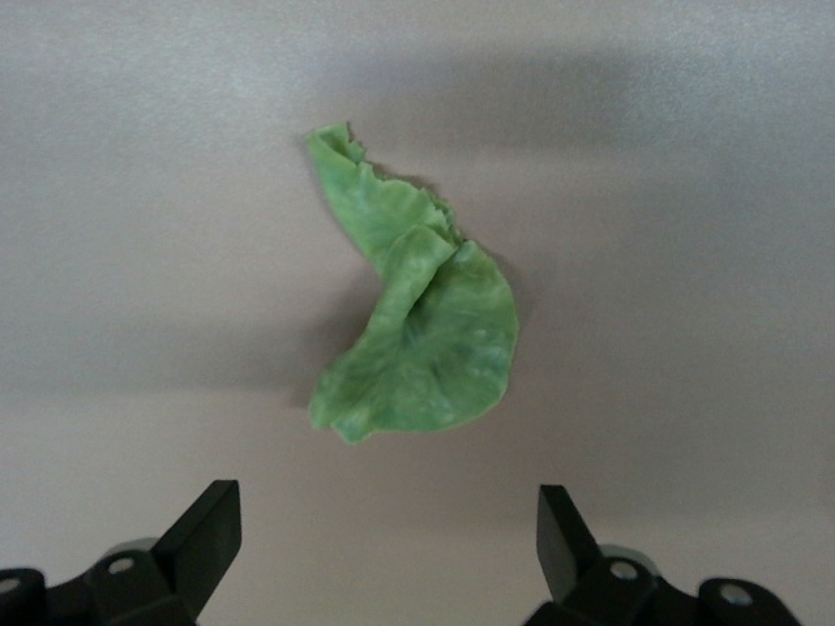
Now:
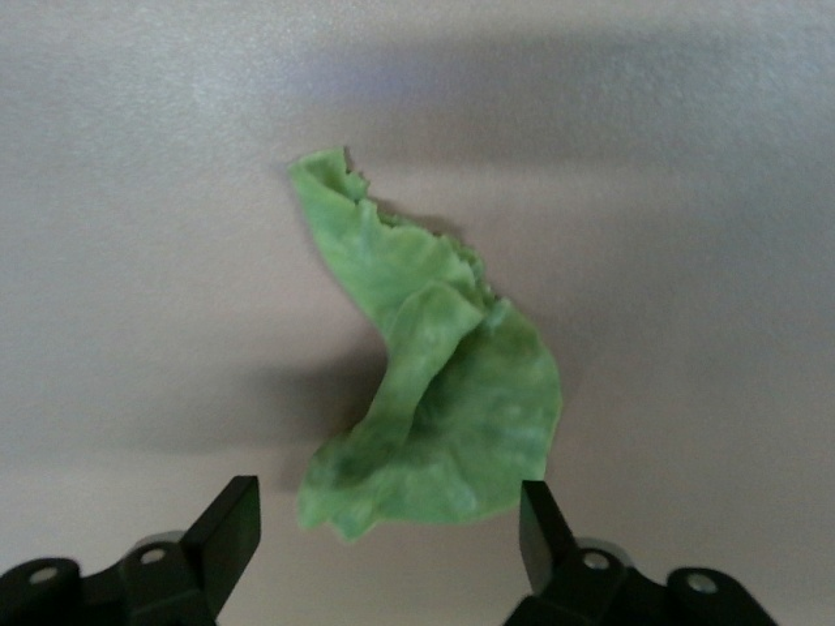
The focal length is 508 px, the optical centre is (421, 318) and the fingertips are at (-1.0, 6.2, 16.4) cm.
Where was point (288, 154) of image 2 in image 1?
[304, 128]
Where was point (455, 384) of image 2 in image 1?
[433, 307]
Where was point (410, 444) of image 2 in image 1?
[399, 359]
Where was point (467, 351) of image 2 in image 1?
[442, 280]
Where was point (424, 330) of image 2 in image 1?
[409, 261]
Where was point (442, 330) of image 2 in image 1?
[423, 260]
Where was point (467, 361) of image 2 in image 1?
[442, 288]
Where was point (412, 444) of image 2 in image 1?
[401, 359]
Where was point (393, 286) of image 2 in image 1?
[385, 230]
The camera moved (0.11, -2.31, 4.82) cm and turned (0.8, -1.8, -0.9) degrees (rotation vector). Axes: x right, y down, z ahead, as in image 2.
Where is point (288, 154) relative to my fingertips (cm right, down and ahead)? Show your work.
In image 1: (304, 128)
Lens distortion: small
Without the rotation = (304, 128) rotated by (-0.8, 1.8, 0.9) degrees = (324, 136)
Shift in x = 324 - 288 = 36 px
Pixels from centre = 324 - 421 = -97 px
Depth = (focal length * move right - pixels from centre * move ahead) / shift = (508 * 0.11 - (-97) * 4.82) / 36 = (55.88 - (-467.54)) / 36 = 523.42 / 36 = 14.5 cm
Right of the camera = (x - centre x) * depth / focal length = (288 - 421) * 14.5 / 508 = -3.8 cm
Down from the camera = (y - centre y) * depth / focal length = (154 - 318) * 14.5 / 508 = -4.7 cm
From the fingertips = (right, down, depth) - fingertips = (-3.8, -4.7, 14.5) - (-1.0, 6.2, 16.4) = (-2.8, -10.9, -1.9) cm
Between the fingers? no
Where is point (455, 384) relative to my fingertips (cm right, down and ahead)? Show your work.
In image 1: (433, 307)
Lens distortion: small
Without the rotation = (433, 307) rotated by (-0.8, 1.8, 0.9) degrees = (449, 314)
Shift in y = 314 - 384 = -70 px
Pixels from centre = 314 - 318 = -4 px
Depth = (focal length * move down - pixels from centre * move ahead) / shift = (508 * (-2.31) - (-4) * 4.82) / (-70) = (-1173.48 - (-19.28)) / (-70) = -1154.2 / (-70) = 16.5 cm
Right of the camera = (x - centre x) * depth / focal length = (455 - 421) * 16.5 / 508 = 1.1 cm
Down from the camera = (y - centre y) * depth / focal length = (384 - 318) * 16.5 / 508 = 2.1 cm
From the fingertips = (right, down, depth) - fingertips = (1.1, 2.1, 16.5) - (-1.0, 6.2, 16.4) = (2.1, -4.1, 0.1) cm
Between the fingers? no
